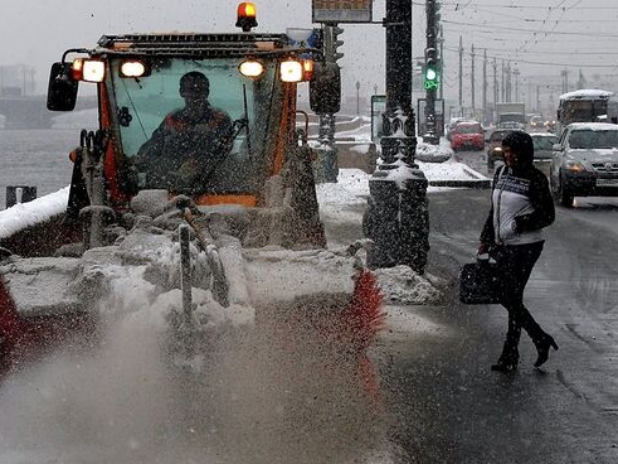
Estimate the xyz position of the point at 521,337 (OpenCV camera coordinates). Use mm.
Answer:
(1837, 908, 11351)

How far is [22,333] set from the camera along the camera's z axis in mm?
7205

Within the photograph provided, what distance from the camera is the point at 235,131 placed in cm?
976

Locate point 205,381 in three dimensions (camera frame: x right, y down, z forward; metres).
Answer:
(-0.54, 0.78, 6.88)

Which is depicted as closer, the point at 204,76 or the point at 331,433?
the point at 331,433

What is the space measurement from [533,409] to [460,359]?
182 cm

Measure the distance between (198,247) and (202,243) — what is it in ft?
0.45

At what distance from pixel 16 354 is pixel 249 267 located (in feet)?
4.65

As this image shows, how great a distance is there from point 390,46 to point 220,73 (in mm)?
5370

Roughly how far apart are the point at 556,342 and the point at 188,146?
3.56 meters

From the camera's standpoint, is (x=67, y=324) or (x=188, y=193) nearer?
(x=67, y=324)

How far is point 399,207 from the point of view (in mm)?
14366

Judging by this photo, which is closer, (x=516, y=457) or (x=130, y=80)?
(x=516, y=457)

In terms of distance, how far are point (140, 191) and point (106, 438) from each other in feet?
9.56

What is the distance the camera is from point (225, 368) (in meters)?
6.93

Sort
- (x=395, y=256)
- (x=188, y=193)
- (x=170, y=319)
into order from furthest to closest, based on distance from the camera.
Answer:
1. (x=395, y=256)
2. (x=188, y=193)
3. (x=170, y=319)

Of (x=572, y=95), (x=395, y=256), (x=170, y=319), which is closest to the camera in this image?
(x=170, y=319)

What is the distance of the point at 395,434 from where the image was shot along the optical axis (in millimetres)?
7492

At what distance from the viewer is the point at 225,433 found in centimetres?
716

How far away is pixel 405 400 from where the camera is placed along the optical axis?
852 centimetres

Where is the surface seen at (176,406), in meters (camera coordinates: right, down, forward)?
(-0.71, 0.94, 7.05)

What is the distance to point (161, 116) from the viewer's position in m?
9.84

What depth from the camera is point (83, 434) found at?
283 inches
